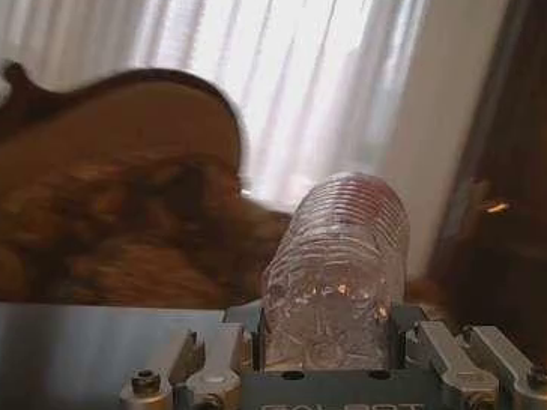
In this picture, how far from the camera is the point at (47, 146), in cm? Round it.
168 centimeters
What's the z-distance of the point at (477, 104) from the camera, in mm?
2262 millimeters
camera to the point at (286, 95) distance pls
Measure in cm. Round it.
284 centimeters
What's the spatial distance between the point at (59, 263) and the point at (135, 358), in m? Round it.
1.05 meters
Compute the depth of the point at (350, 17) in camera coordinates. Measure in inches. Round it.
115 inches
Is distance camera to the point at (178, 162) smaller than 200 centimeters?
Yes
